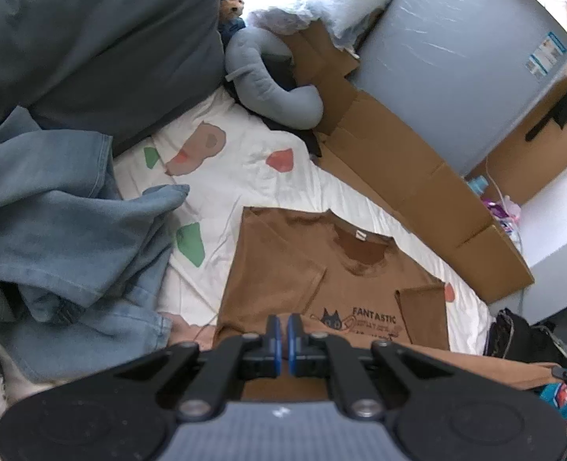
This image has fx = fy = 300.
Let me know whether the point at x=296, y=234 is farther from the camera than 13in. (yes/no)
Yes
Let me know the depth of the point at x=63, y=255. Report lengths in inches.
Its depth is about 11.7in.
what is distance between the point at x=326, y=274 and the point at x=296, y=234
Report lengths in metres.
~0.097m
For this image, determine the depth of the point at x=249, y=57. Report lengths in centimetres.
About 55.6cm.
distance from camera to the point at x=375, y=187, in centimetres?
Roughly 82.8cm from the viewpoint.
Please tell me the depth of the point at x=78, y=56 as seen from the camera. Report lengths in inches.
11.3in from the camera.
